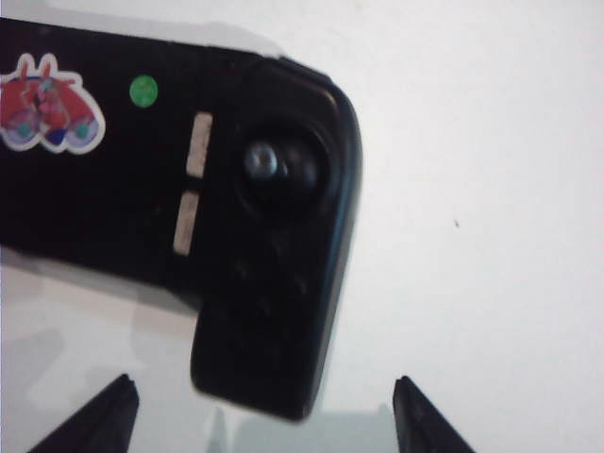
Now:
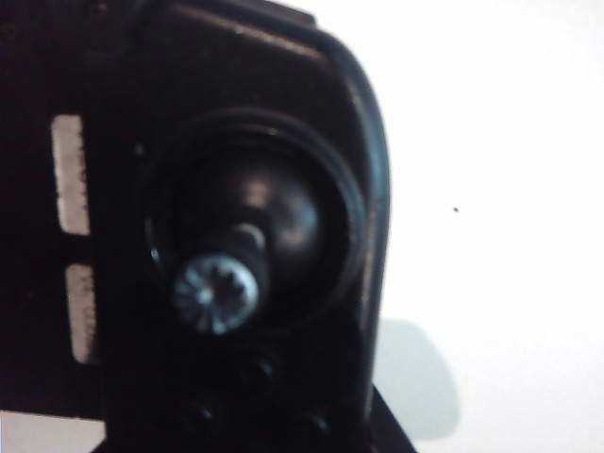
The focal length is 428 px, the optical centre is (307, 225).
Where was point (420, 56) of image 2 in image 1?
[444, 112]
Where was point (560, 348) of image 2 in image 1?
[518, 326]
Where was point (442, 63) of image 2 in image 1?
[456, 118]
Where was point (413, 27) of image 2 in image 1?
[442, 95]
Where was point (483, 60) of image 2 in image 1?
[482, 120]
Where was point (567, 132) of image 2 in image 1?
[533, 172]
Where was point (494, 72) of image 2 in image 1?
[488, 128]
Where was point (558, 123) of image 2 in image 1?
[527, 165]
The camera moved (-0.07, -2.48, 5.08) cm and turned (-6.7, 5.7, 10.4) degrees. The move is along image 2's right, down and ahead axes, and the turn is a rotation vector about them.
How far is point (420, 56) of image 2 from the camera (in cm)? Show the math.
Same point in image 1: (444, 112)
Lens distortion: small
Corrected for the turn = (444, 112) rotated by (6.7, -5.7, -10.4) degrees = (376, 40)
Parallax in x = 376 - 420 = -44 px
Pixels from centre = 376 - 307 = 69 px
Depth = (focal length * move right - pixels from centre * move ahead) / parallax = (428 * (-0.07) - 69 * 5.08) / (-44) = (-29.96 - 350.52) / (-44) = -380.48 / (-44) = 8.6 cm
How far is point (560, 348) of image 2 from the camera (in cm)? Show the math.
Same point in image 1: (518, 326)
Lens distortion: small
Corrected for the turn = (518, 326) rotated by (6.7, -5.7, -10.4) degrees = (474, 238)
Parallax in y = 238 - 348 = -110 px
Pixels from centre = 238 - 225 = 13 px
Depth = (focal length * move down - pixels from centre * move ahead) / parallax = (428 * (-2.48) - 13 * 5.08) / (-110) = (-1061.44 - 66.04) / (-110) = -1127.48 / (-110) = 10.2 cm
